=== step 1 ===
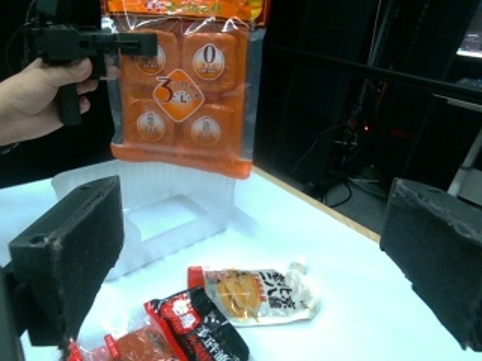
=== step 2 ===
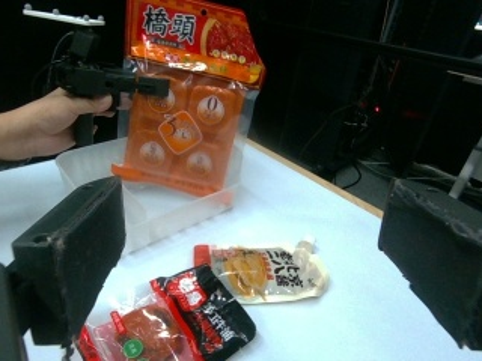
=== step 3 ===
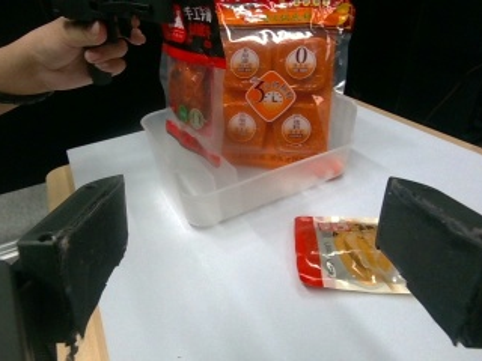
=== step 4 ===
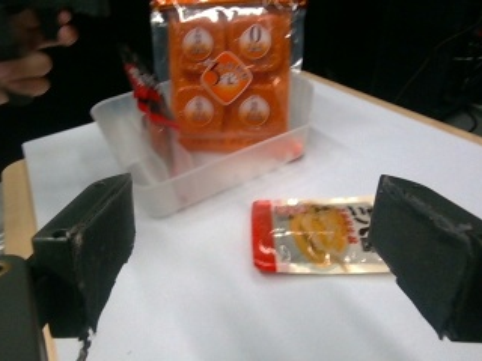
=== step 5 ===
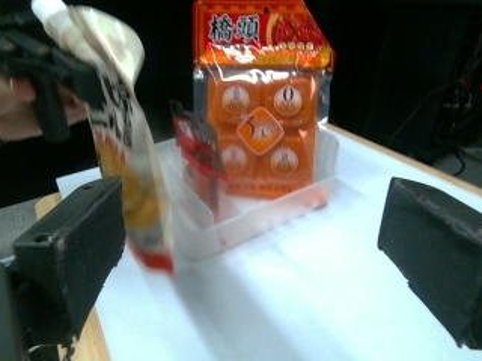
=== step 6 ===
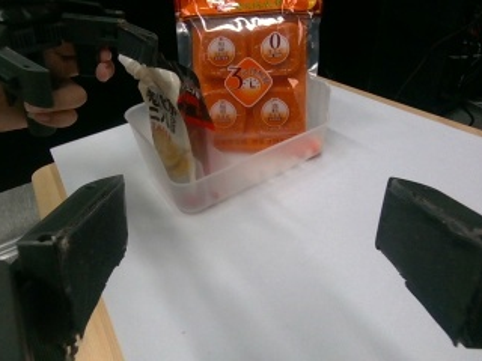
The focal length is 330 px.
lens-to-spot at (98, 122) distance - 1.235m.
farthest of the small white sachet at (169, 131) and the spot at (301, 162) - The spot at (301, 162).
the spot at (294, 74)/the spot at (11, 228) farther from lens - The spot at (11, 228).
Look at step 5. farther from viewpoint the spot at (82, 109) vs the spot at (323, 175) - The spot at (323, 175).
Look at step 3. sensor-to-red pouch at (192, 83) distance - 0.304m.
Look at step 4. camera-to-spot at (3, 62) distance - 0.277m.
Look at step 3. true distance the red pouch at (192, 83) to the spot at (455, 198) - 0.317m.
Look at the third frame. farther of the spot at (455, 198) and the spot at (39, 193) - The spot at (39, 193).
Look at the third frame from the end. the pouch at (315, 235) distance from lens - 0.293m.
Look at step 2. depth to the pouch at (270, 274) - 0.388m.
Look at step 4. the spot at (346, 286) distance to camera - 0.271m.
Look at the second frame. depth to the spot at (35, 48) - 1.032m.
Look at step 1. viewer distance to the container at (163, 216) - 0.527m.
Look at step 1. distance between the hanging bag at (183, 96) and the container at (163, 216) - 0.223m.
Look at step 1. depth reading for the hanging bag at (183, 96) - 0.378m.
